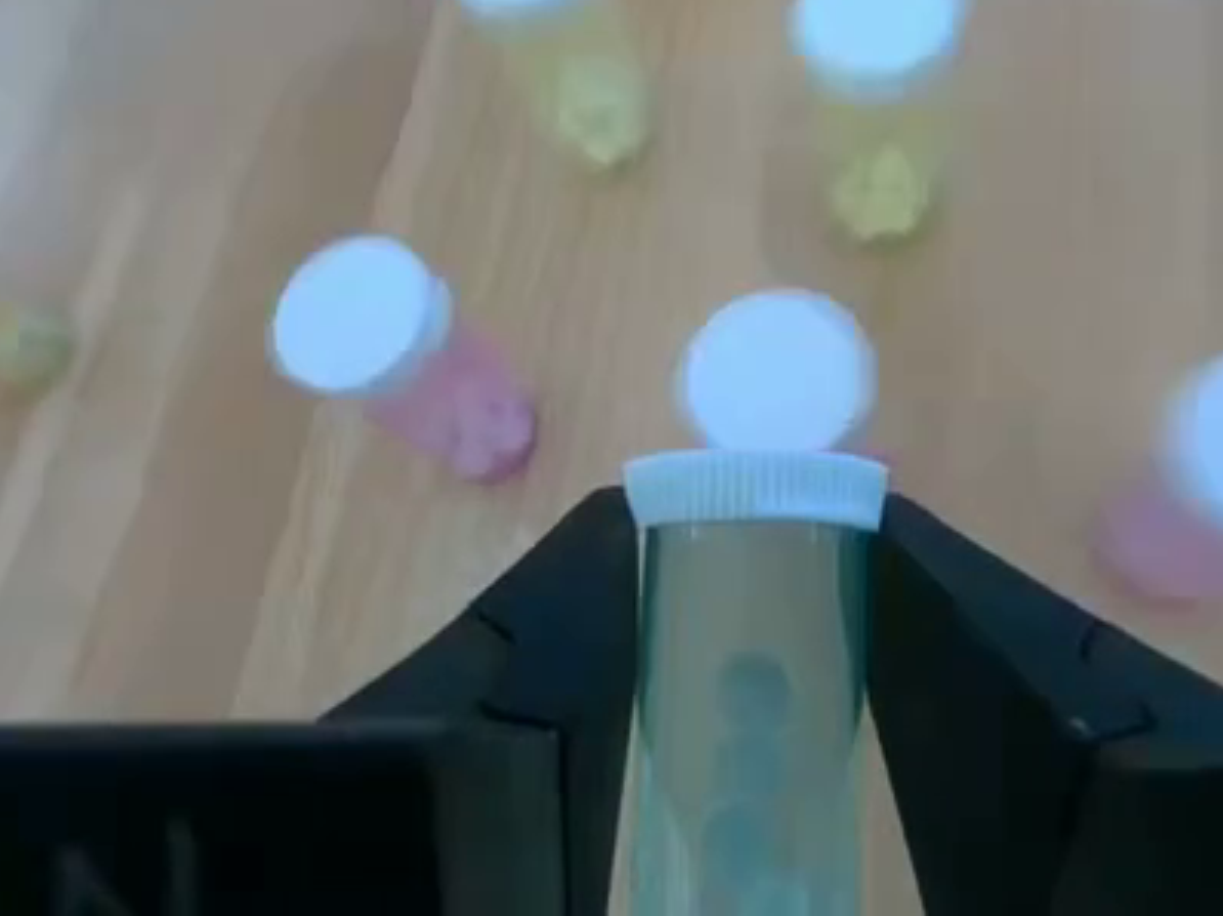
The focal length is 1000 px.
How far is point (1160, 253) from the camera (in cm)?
19.7
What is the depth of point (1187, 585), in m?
0.161
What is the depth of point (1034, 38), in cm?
22.1
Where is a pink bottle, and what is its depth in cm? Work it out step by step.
Location: (373, 345)
Opposite edges: (379, 422), (451, 293)
Span in pixels = √((451 − 379)² + (422 − 293)²) = 148 px
Actual span ≈ 2.4 cm
Depth = focal length × actual span ÷ span in pixels = 1000 × 2.4 ÷ 148 = 16.2 cm
